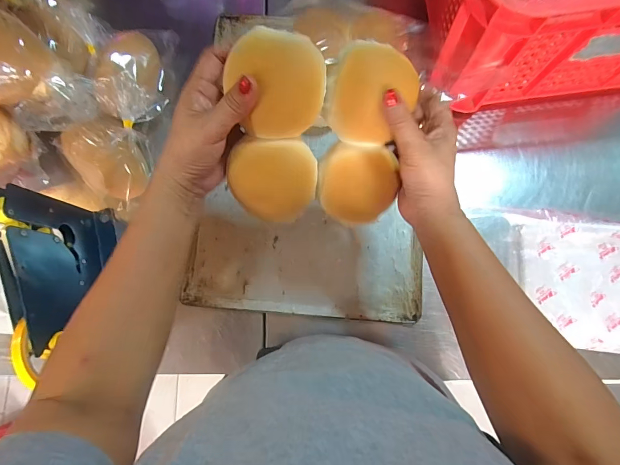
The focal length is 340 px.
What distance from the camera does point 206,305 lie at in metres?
0.47

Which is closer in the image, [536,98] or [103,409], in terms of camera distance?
[103,409]

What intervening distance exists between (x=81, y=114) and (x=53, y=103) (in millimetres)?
38

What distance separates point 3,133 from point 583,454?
68.4 cm

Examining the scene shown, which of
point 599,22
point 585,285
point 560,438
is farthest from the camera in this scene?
point 585,285

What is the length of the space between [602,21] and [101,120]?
1.995ft

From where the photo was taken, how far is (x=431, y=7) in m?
0.50

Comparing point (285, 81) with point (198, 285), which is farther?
point (198, 285)

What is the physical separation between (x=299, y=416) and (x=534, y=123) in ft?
1.71

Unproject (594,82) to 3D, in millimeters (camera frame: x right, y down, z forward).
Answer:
(399, -211, 480)

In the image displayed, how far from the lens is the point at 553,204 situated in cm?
48.2

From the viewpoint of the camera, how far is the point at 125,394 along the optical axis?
26.9 cm

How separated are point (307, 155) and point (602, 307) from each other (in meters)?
0.42

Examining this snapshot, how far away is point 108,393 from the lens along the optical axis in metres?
0.26

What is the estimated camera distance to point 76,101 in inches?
18.09

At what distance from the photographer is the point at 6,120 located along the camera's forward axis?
45.7 centimetres

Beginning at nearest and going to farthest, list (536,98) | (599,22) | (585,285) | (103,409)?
1. (103,409)
2. (599,22)
3. (585,285)
4. (536,98)

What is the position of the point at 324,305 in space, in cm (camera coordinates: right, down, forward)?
(2.0, 9.9, 46.5)

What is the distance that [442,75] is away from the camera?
470 mm

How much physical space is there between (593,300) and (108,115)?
0.69 m

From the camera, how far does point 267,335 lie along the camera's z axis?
46.6 cm

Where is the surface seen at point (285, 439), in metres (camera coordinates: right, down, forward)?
(-0.013, 0.110, 0.183)

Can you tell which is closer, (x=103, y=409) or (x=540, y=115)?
(x=103, y=409)
